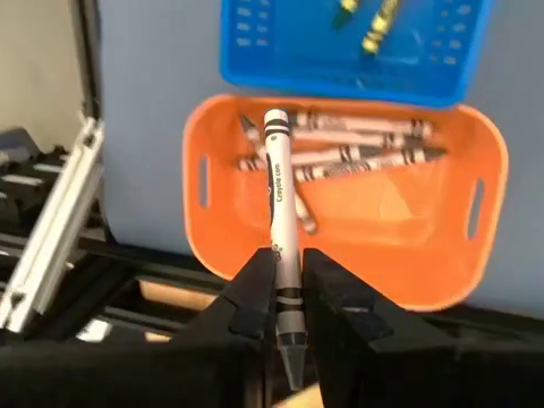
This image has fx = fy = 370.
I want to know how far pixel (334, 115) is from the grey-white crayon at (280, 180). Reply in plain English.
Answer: Going straight from pixel (334, 115) to the grey-white crayon at (280, 180) covers 11.8 cm.
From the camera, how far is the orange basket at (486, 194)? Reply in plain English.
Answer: Looking through the camera, the orange basket at (486, 194) is about 17.7 cm away.
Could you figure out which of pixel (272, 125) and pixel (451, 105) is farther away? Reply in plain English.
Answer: Depth comparison of pixel (272, 125) and pixel (451, 105): the farther is pixel (451, 105).
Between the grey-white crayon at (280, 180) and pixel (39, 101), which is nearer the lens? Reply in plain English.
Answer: Of the two, pixel (39, 101) and the grey-white crayon at (280, 180), the one nearest the camera is the grey-white crayon at (280, 180).
